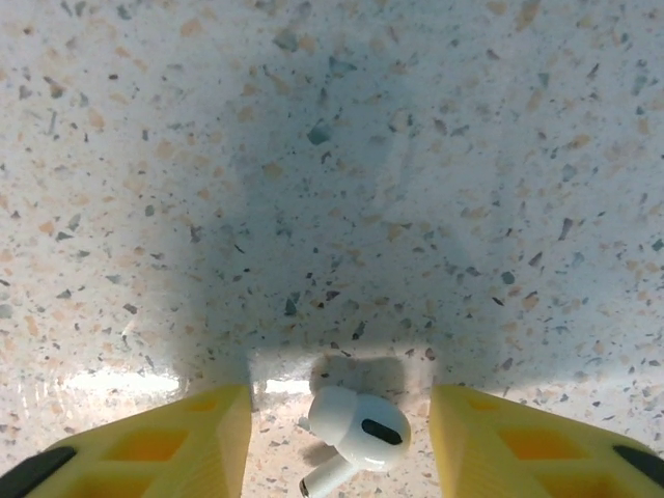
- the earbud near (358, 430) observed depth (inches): 3.3
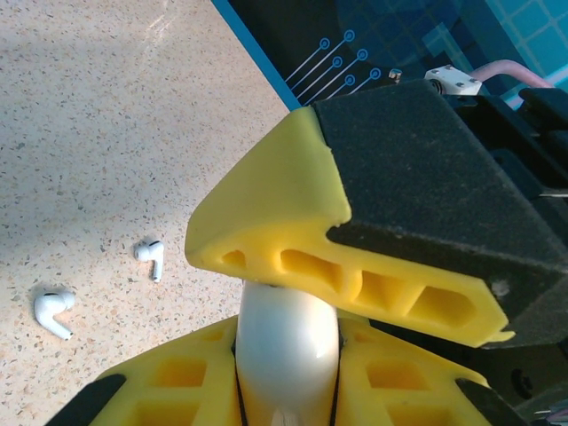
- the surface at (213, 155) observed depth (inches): 15.6
